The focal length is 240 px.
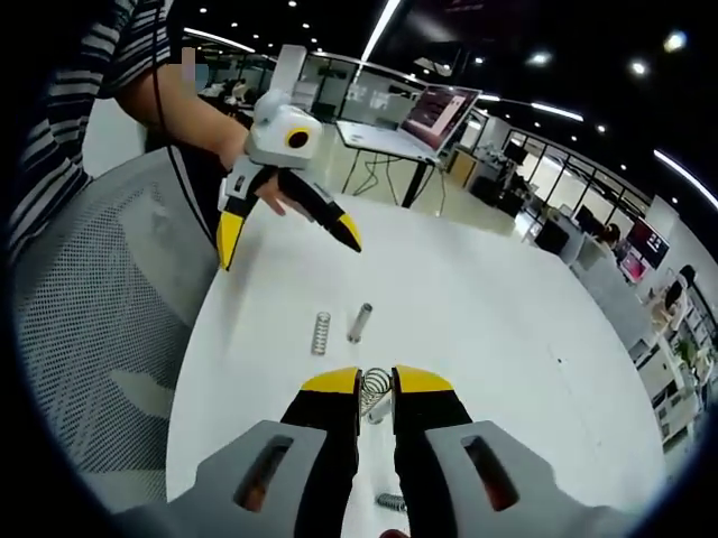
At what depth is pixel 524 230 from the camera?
4.387 meters

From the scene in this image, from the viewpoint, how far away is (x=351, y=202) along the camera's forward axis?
57.4 cm

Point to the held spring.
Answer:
(377, 382)

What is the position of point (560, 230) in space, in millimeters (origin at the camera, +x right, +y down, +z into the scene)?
(3723, -707, 3459)

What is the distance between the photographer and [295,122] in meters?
0.201

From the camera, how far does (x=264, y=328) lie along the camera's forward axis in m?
0.243

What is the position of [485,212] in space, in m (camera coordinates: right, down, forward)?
(2.291, -1.067, 4.181)

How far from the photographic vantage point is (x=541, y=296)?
0.509m

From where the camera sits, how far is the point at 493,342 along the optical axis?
329mm

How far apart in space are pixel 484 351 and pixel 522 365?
0.277ft

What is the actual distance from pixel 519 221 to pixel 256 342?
5966 mm

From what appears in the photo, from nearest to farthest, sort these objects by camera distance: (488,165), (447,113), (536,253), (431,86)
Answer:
1. (447,113)
2. (431,86)
3. (536,253)
4. (488,165)

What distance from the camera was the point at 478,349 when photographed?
0.310m

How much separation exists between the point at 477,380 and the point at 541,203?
6144mm

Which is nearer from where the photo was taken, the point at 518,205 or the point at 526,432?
the point at 526,432

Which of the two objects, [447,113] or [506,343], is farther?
[447,113]

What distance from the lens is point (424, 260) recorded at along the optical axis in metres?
0.459

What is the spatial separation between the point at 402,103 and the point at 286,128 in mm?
5910
